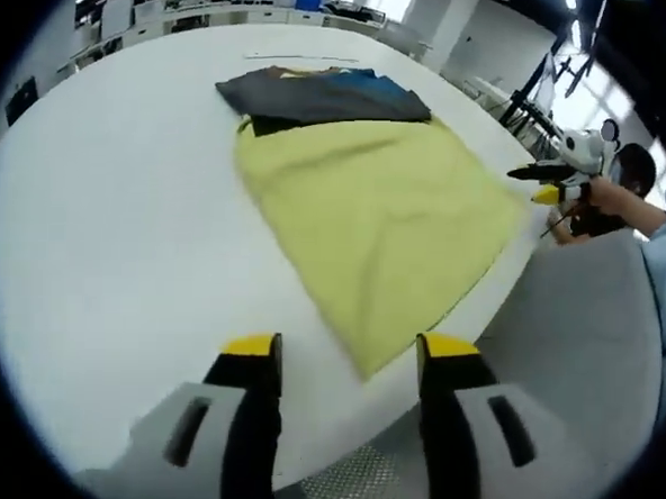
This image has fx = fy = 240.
distance from point (x=486, y=134) to the folded dark grey garment located at (x=303, y=96)?
=> 44.1 centimetres
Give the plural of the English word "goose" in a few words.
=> The plural is "geese".
Hey, which is nearer the camera, the folded dark grey garment located at (x=303, y=96) or the spot located at (x=297, y=56)?
=> the folded dark grey garment
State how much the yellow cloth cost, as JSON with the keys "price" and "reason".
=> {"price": null, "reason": "The photo can't show what the cloth cost."}
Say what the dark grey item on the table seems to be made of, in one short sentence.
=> It seems to be made of fabric.
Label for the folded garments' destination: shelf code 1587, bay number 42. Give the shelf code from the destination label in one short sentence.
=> The shelf code is 1587.
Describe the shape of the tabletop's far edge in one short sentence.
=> The far edge looks curved in this view.
